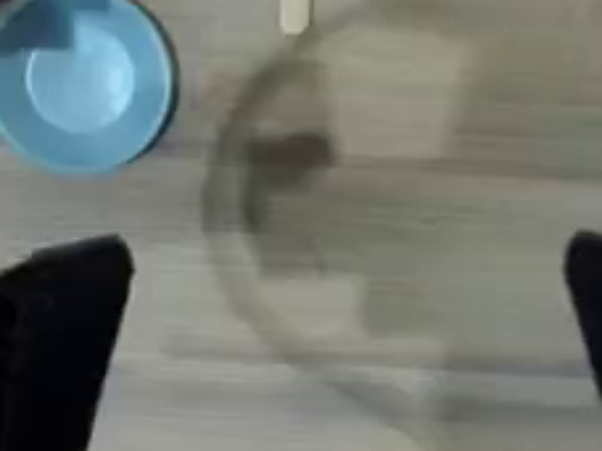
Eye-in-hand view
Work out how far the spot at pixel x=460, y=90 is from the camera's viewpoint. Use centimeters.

40.9 centimetres

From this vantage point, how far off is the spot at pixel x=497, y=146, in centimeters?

41.3 centimetres

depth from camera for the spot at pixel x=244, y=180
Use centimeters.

41.9 centimetres

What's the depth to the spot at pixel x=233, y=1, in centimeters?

40.6 centimetres

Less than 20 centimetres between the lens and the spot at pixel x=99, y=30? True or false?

false

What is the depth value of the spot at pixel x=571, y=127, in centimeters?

41.0 centimetres

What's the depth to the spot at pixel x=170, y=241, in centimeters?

42.4 centimetres

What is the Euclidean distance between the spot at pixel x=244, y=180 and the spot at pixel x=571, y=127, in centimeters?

14.3 centimetres

